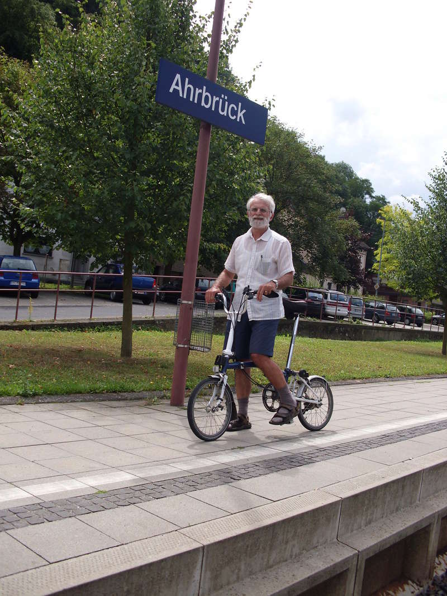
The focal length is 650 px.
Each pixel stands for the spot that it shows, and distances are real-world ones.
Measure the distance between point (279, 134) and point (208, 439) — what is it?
4106 centimetres

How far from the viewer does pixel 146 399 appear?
7.73 metres

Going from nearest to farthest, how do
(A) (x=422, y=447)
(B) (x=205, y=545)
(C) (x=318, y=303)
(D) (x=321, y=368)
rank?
(B) (x=205, y=545) < (A) (x=422, y=447) < (D) (x=321, y=368) < (C) (x=318, y=303)

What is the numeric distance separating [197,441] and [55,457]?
56.4 inches

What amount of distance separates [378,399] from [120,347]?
17.5 feet

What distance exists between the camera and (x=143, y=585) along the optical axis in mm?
2816

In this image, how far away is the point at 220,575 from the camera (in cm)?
325

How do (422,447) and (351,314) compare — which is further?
(351,314)

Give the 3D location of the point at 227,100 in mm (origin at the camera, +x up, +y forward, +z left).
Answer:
(2179, 7176, -40)

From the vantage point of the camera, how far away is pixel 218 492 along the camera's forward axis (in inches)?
163

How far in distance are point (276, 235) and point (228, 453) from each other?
6.86ft

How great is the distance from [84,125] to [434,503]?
8.20 meters

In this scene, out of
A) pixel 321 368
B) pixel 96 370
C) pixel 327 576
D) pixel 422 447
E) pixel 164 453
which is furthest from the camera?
pixel 321 368

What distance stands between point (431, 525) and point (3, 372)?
5.51 meters

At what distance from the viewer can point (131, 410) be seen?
22.7ft

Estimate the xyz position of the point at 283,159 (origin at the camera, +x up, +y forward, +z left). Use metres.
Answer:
(9.52, 44.66, -4.09)

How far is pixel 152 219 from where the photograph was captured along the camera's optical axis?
10961 mm

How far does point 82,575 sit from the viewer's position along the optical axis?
263 cm

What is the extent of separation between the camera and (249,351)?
19.8ft

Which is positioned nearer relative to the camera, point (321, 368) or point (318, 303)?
point (321, 368)

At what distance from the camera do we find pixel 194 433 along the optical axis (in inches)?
221

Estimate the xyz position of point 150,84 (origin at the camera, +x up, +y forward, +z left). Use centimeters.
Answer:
(332, 1010, 114)

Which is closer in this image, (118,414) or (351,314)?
(118,414)
